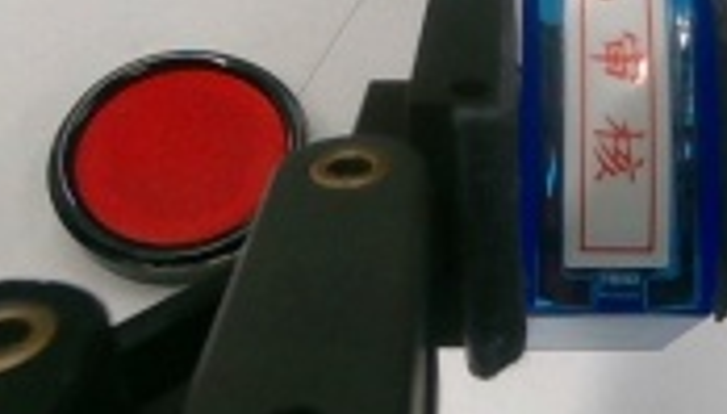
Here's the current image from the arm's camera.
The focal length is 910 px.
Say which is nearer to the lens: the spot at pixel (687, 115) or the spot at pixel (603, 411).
the spot at pixel (687, 115)

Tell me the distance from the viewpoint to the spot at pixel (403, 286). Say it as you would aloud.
seven centimetres

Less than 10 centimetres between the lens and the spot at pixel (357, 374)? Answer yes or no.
yes

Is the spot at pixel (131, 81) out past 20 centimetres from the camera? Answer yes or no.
yes

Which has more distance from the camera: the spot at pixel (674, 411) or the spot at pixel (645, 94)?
the spot at pixel (674, 411)

